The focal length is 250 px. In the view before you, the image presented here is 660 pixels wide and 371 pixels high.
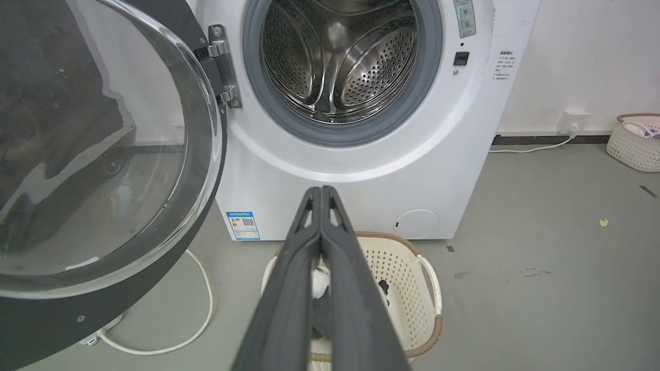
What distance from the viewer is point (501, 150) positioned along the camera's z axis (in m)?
1.06

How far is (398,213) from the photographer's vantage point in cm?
61.5

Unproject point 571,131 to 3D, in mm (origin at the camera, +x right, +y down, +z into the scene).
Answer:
(1012, -198, 996)

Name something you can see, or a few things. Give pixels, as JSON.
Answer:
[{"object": "washing machine door", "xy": [98, 155]}]

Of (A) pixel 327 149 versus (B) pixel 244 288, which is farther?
(B) pixel 244 288

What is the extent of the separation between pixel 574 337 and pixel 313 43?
3.079ft

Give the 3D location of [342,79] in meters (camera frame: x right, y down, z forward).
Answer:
(0.046, -0.310, 0.776)

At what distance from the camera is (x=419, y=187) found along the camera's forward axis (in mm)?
565

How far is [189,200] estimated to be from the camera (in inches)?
13.23

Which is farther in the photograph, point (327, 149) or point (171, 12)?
point (327, 149)

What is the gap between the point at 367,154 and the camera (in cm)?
53.6

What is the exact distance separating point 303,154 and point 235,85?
0.19m

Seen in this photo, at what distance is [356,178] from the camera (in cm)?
55.8

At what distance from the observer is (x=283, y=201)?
0.60 meters

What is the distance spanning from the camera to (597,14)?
0.78 m

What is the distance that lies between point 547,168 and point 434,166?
0.76 metres

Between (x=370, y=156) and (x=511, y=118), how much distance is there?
845 mm

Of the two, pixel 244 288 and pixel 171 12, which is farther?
pixel 244 288
